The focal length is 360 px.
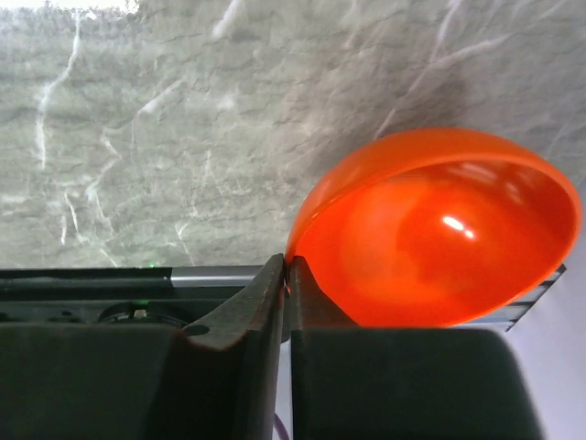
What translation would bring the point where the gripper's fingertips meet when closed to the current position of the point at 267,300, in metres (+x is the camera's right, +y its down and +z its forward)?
(-0.003, 0.003, -0.053)

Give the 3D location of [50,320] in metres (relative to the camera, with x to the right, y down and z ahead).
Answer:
(-0.172, 0.070, 0.245)

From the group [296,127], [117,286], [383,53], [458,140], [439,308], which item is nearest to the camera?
[458,140]

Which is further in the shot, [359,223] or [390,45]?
[359,223]

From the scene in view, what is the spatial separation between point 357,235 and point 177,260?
113 mm

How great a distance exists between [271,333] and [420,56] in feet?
0.382

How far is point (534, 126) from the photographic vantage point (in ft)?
0.548

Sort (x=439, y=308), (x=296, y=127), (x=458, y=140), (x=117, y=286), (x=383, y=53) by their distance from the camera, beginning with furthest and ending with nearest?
(x=117, y=286) → (x=439, y=308) → (x=296, y=127) → (x=383, y=53) → (x=458, y=140)

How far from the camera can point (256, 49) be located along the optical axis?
13.3 cm

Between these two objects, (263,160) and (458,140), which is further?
(263,160)

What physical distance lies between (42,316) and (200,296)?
0.110 metres

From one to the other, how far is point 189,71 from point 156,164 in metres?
0.050

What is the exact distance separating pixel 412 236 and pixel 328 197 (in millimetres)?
77

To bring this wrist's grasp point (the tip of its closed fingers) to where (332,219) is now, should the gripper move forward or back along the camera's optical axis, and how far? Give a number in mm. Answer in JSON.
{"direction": "forward", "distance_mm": 18}

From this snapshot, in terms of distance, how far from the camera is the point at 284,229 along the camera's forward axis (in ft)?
0.677

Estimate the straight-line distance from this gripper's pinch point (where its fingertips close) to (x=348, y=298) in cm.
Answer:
5.0

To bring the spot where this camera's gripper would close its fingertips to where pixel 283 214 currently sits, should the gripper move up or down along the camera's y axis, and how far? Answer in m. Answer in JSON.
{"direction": "up", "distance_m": 0.021}

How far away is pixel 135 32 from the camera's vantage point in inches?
4.95

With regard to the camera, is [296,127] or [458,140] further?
[296,127]

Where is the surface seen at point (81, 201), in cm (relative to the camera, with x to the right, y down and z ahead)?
(-11.1, -0.8, 18.0)

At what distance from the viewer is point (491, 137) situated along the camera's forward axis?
123 mm

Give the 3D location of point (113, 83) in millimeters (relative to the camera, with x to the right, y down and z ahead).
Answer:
(-72, -52, 138)

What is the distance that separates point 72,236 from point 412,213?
0.183 meters

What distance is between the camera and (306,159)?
0.172m

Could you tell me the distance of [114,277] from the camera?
0.228 m

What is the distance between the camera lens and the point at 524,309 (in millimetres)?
294

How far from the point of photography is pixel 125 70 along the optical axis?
0.135 meters
